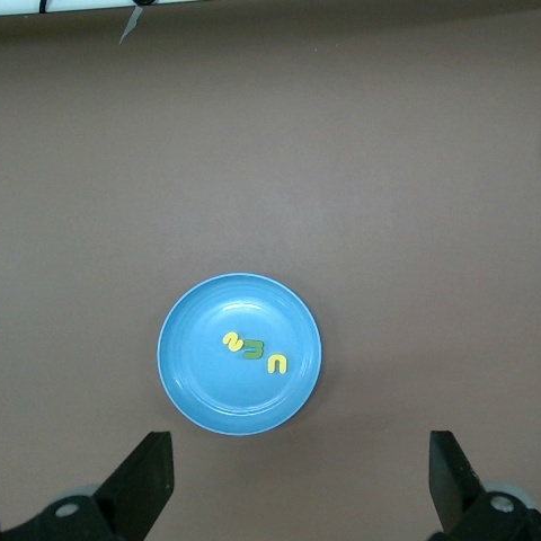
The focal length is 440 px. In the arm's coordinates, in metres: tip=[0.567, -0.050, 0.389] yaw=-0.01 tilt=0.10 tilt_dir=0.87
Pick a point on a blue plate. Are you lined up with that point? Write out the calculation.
Blue plate: at (240, 346)
Where the gripper would land: (303, 322)
Gap right in the image ≈ -0.079 m
Gap up in the image ≈ -0.030 m
Image right, in the arm's axes = (cos(yaw), sin(yaw)) = (cos(-0.01), sin(-0.01)) = (1.000, -0.010)
Image up, in the arm's axes = (-sin(yaw), cos(yaw)) = (0.010, 1.000)
Move = gap right · image right + gap up · image up = -0.079 · (1.000, -0.010) + (-0.030) · (0.010, 1.000) = (-0.079, -0.029) m
Target = tip + move = (0.567, -0.050) + (-0.079, -0.029) = (0.488, -0.079) m
Distance to move = √((-0.079)² + (-0.029)²) = 0.084 m
Lined up (within 0.02 m)? 0.084 ≥ 0.02, so no
